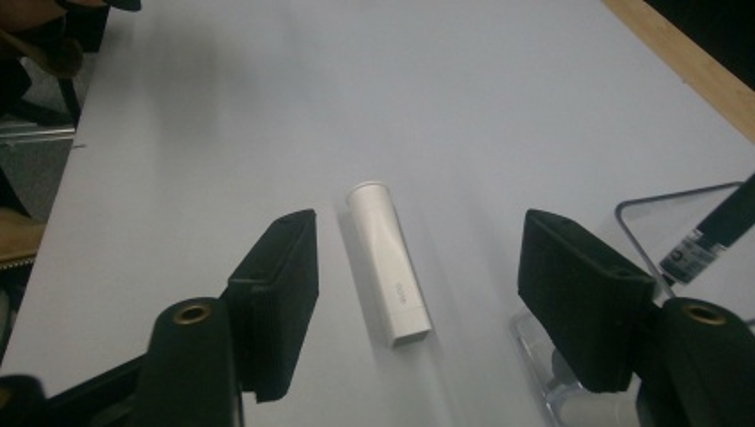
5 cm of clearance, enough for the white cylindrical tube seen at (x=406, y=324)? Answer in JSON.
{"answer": true}
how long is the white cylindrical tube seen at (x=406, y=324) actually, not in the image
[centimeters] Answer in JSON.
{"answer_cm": 9.0}
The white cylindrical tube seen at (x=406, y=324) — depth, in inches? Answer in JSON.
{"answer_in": 7.1}
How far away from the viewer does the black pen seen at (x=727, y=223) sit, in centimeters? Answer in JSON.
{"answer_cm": 13.3}
